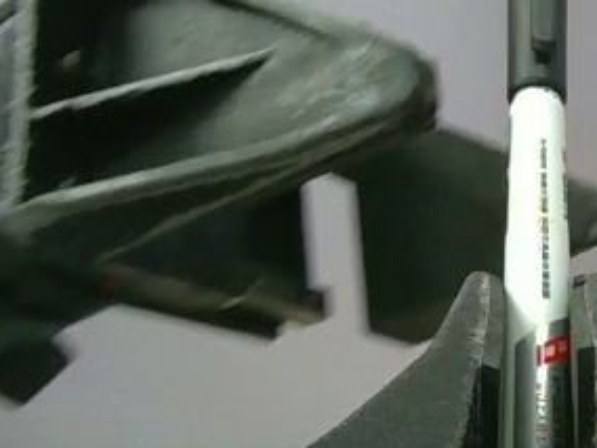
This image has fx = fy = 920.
Q: What distance is the spot at pixel 530,221 from the camera at? Give it in cm.
A: roughly 14.1 cm
Q: depth of the spot at pixel 230,442
Give it in cm.
A: roughly 72.5 cm
Q: dist the spot at pixel 530,221 to the spot at pixel 518,19? Give it in cm.
A: roughly 4.5 cm
Q: Find the distance between the spot at pixel 312,150 and the camera. Give it in cm.
A: roughly 16.4 cm
Q: I need the actual distance from the spot at pixel 230,442 to the spot at pixel 62,152, not the on-screen one. Give it in cm.
A: roughly 56.0 cm
